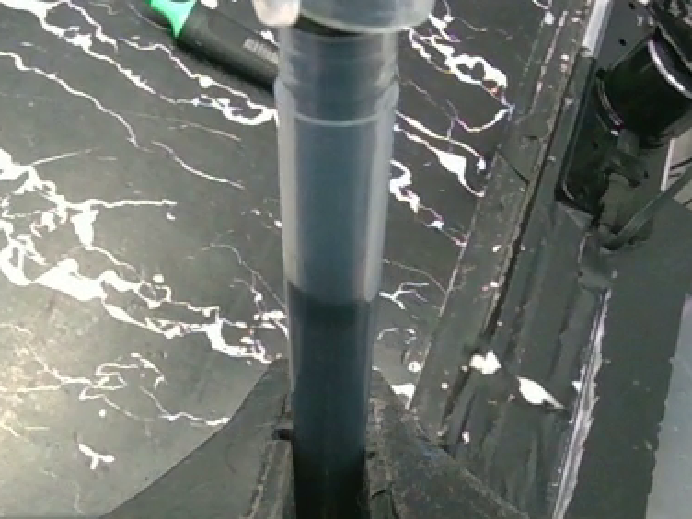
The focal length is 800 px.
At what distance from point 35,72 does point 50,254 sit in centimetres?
10.3

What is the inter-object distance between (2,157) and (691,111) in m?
0.411

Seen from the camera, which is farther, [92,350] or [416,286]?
[416,286]

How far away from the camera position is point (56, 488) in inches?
13.54

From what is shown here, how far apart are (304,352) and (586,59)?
20.72 inches

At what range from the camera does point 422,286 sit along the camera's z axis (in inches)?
17.76

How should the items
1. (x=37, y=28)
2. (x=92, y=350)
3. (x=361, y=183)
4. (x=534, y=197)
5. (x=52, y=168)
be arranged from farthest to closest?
(x=534, y=197)
(x=37, y=28)
(x=52, y=168)
(x=92, y=350)
(x=361, y=183)

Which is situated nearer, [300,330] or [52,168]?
[300,330]

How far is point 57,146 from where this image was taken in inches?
15.96

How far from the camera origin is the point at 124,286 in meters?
0.390

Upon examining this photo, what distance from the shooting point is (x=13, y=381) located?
1.163 feet

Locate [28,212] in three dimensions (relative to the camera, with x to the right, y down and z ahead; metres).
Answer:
(-0.155, -0.023, 0.387)

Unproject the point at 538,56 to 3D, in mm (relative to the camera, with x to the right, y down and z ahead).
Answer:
(133, -140, 555)

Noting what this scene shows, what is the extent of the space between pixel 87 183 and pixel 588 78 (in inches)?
13.62

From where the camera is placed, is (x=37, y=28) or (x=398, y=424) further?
(x=37, y=28)

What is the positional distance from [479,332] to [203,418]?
168 millimetres

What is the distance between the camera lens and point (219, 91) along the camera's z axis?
0.453m

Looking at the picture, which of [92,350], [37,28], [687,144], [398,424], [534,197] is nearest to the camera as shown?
[398,424]

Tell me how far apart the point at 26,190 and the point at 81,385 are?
10.2 centimetres

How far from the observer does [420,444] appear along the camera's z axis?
0.102 m

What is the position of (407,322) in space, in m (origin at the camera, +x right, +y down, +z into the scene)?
(0.034, 0.035, 0.439)

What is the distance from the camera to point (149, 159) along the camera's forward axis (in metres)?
0.421

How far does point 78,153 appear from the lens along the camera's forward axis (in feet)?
1.339
